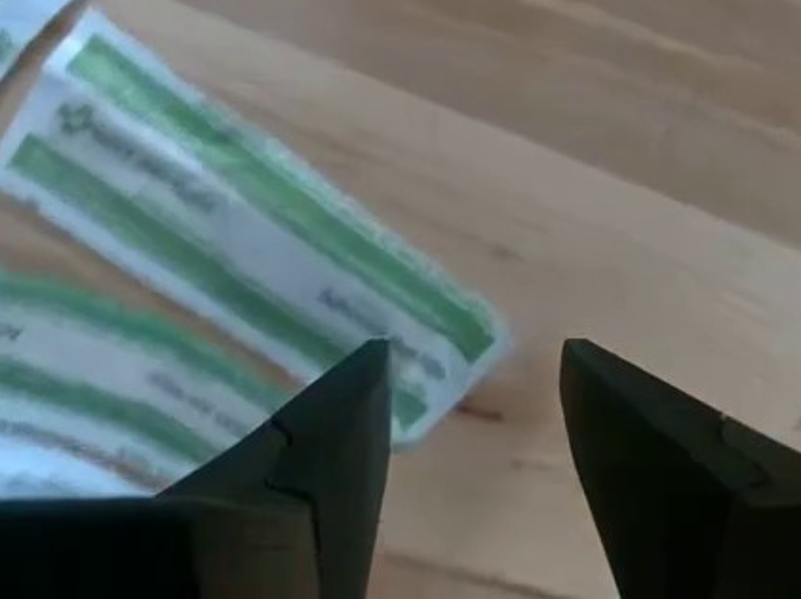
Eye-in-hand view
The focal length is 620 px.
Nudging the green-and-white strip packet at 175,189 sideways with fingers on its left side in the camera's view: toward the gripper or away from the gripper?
toward the gripper
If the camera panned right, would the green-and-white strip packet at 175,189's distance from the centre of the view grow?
yes
